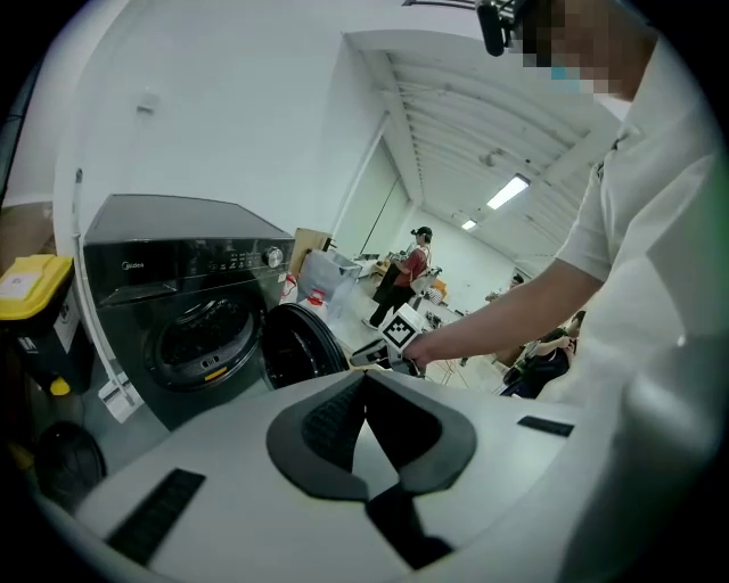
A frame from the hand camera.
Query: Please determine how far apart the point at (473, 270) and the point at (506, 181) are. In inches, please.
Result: It's about 130.5 inches.
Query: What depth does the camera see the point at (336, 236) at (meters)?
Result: The point at (336, 236) sits about 2.501 meters away.
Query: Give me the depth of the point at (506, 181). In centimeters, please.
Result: It's 188.0 centimeters away.
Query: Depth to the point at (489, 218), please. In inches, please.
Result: The camera is 125.8 inches from the point at (489, 218).
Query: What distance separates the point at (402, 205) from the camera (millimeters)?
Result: It's about 4595 millimeters away.
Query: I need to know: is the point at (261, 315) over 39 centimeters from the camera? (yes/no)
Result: yes
